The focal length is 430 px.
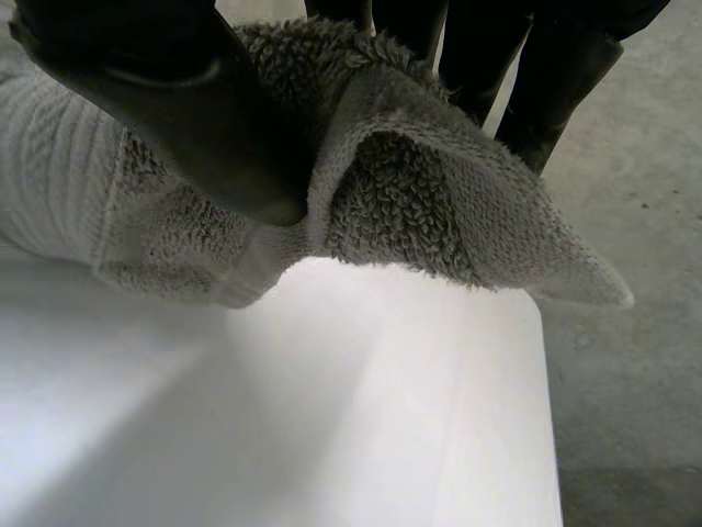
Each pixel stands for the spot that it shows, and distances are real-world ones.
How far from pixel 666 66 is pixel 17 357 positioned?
2.377 feet

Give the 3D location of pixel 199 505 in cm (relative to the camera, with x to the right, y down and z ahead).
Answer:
(-7.5, 12.4, 21.6)

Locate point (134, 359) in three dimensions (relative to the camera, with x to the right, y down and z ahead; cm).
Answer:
(-12.4, 5.8, 24.9)

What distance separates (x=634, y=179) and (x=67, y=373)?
69.4 cm

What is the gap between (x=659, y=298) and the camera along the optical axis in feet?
2.157

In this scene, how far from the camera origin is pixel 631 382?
0.725 meters

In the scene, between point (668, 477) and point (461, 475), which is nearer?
point (461, 475)

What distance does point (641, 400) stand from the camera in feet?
2.402

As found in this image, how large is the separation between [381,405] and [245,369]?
0.112m

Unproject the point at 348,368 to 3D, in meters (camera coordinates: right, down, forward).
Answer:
(0.001, 0.086, 0.343)

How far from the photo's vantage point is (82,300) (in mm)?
256

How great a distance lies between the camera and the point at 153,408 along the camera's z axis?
0.236 m

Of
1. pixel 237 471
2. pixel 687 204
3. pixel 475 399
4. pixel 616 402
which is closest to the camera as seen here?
pixel 237 471

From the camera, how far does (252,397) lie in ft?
0.906

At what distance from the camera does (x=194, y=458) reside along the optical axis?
0.755 ft

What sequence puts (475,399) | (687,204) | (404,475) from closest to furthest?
(404,475)
(475,399)
(687,204)

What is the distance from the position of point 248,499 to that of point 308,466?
1.77 inches

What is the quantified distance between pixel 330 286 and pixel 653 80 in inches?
20.07

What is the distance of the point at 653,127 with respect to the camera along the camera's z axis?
0.575m

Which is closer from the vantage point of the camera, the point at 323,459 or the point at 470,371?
the point at 323,459

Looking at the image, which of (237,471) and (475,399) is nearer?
(237,471)

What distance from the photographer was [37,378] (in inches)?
8.41

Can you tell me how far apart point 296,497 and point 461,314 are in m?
0.329
